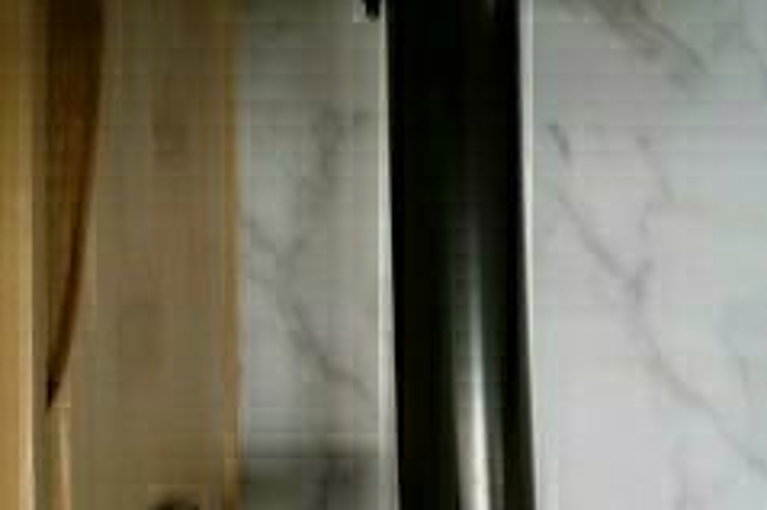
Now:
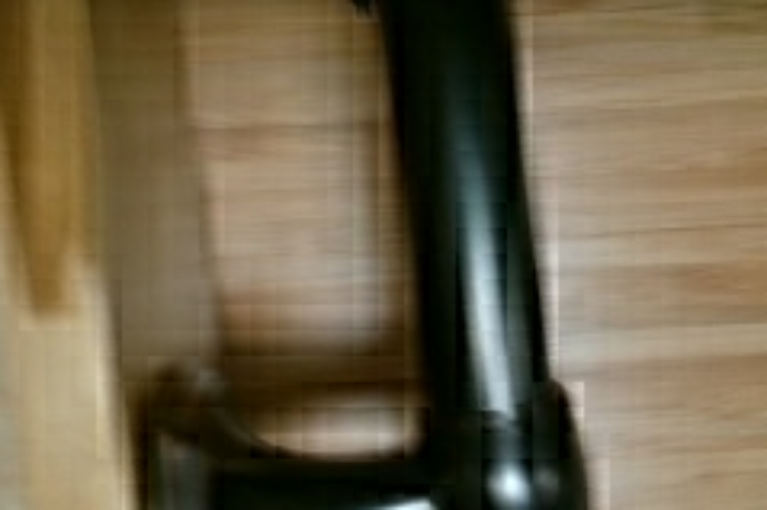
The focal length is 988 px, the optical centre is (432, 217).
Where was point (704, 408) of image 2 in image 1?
out of view
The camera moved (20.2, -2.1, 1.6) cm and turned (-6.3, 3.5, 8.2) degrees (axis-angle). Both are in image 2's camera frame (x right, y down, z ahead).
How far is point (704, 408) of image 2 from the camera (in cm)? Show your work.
Same point in image 1: out of view, so can't triangulate
Estimated depth ≈ 23.2 cm
